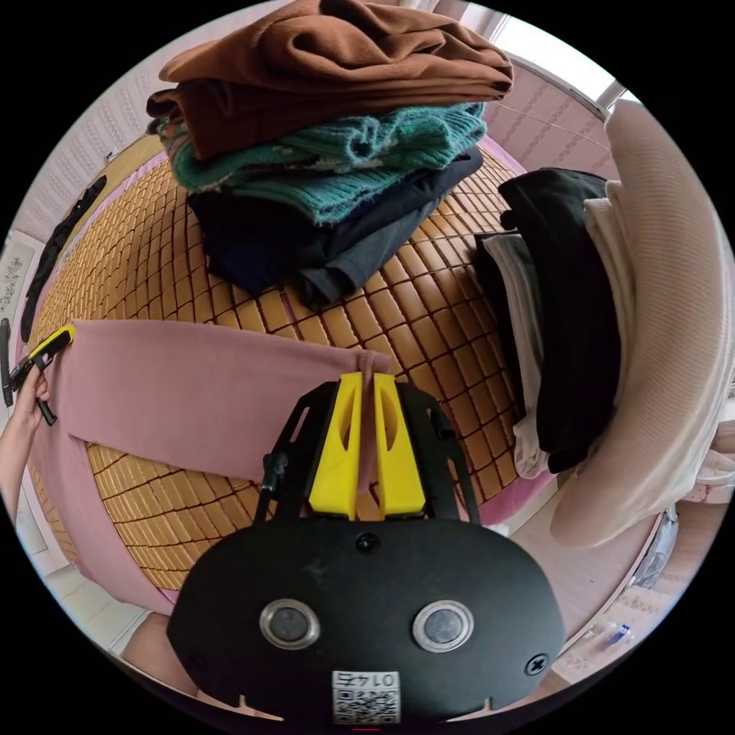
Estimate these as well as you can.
(1) Which is nearest the camera out of the surface at (x=453, y=302) and the surface at (x=415, y=553)?
Solution: surface at (x=415, y=553)
(2) So how far away from us is the surface at (x=171, y=387) in this picture? In cm, please. No need to be exact. Digits only.
Solution: 15
(3) What's the distance from my viewpoint to the surface at (x=233, y=419)? In cm, please. No need to be exact. Digits only.
Solution: 16
(4) Looking at this photo, what's the depth of the surface at (x=512, y=257)? In cm, please. No need to be exact. Digits only.
Solution: 14
(5) Depth reading at the surface at (x=215, y=386)? In cm, please. No need to be exact. Digits only.
Solution: 16
(6) Roughly how far is the surface at (x=233, y=419) from the surface at (x=453, y=302) in the actual scene? In cm, please. No need to be exact. Digits only.
Solution: 22
(7) Estimate the real-world distance between the surface at (x=512, y=257) and the surface at (x=171, y=387). In cm, please. No need to be exact. Digits only.
Solution: 33
(8) Estimate the real-world distance between the surface at (x=215, y=386) and the surface at (x=415, y=553). In cm, please. No need to be exact. Digits only.
Solution: 18
